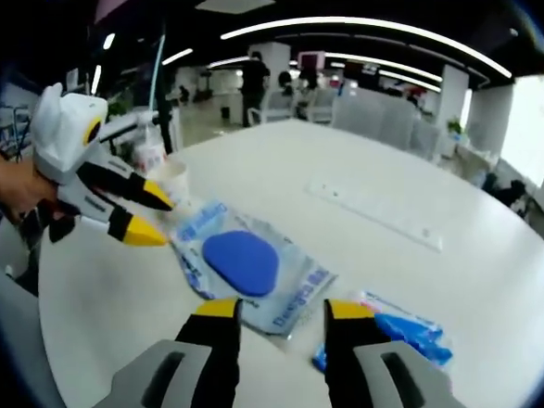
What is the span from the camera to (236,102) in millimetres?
3886

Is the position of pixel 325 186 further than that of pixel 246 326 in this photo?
Yes

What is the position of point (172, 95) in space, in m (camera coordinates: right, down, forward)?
(-2.589, -2.827, 4.079)

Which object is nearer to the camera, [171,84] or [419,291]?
[419,291]

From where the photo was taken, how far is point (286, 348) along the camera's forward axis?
0.497 ft

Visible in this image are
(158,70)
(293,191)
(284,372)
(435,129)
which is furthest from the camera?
(435,129)

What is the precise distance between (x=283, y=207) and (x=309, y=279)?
158 mm

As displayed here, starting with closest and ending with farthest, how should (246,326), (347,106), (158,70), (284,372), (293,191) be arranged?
(284,372)
(246,326)
(293,191)
(158,70)
(347,106)

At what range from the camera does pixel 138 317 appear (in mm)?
160

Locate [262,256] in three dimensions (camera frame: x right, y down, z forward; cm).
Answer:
(-1.1, 6.3, 23.3)

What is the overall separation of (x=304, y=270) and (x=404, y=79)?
5826mm

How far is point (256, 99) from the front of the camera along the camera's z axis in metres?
2.77

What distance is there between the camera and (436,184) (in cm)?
45.0

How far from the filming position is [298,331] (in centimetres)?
16.6

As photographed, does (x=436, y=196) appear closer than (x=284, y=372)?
No

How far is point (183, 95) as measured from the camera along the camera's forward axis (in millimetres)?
4205

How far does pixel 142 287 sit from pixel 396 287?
327 mm

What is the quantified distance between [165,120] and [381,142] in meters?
1.05

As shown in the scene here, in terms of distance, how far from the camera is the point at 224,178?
0.42 meters

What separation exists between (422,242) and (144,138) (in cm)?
52.3

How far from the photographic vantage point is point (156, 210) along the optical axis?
0.32m

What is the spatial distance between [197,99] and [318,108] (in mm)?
3528

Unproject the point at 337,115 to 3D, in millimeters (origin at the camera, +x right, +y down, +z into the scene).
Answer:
(382, -527, 1032)
